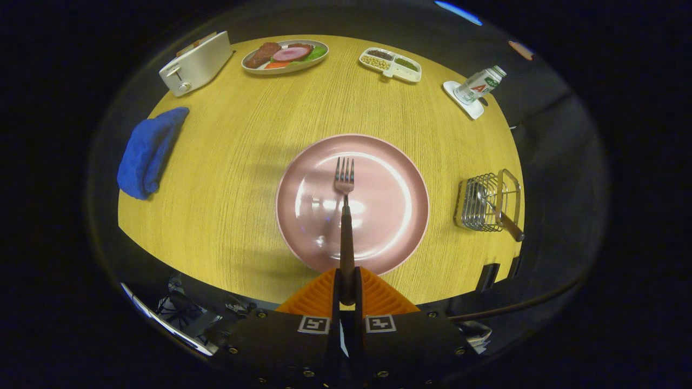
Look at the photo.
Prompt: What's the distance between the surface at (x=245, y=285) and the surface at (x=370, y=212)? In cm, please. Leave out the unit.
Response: 22.0

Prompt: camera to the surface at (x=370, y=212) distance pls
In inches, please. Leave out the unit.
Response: 9.4

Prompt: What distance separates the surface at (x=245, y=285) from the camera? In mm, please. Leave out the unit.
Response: 196

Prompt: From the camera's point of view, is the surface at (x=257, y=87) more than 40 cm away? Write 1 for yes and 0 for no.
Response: 0

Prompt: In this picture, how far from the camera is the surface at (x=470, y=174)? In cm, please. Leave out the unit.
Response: 30.6

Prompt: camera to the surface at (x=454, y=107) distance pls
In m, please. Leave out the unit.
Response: 0.336

